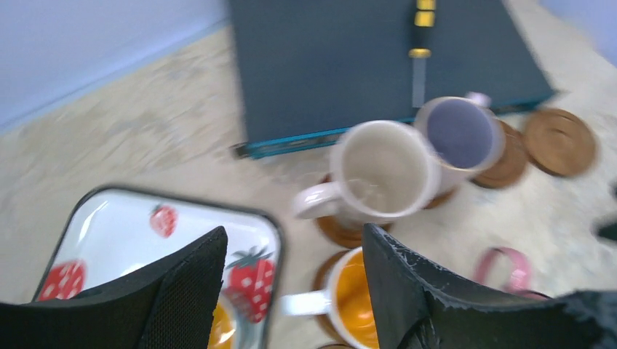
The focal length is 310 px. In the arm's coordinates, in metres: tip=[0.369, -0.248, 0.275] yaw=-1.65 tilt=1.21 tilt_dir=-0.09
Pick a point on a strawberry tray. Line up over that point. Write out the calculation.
Strawberry tray: pixel (132, 225)
Where the gripper would land: (300, 275)
Gap right in the image ≈ -0.213 m
Gap up in the image ≈ 0.059 m
Image right, in the arm's axes = (cos(yaw), sin(yaw)) = (cos(-1.65), sin(-1.65)) = (-0.079, -0.997)
Image up, in the arm's axes = (-sin(yaw), cos(yaw)) = (0.997, -0.079)
Move = gap right × image right + gap up × image up = -0.213 × (-0.079, -0.997) + 0.059 × (0.997, -0.079) = (0.076, 0.208) m
Target = tip + move = (0.369, -0.248) + (0.076, 0.208) = (0.445, -0.040) m
Distance to move = √(0.076² + 0.208²) = 0.221 m
Lined up already (within 0.02 m)? 0.221 ≥ 0.02, so no
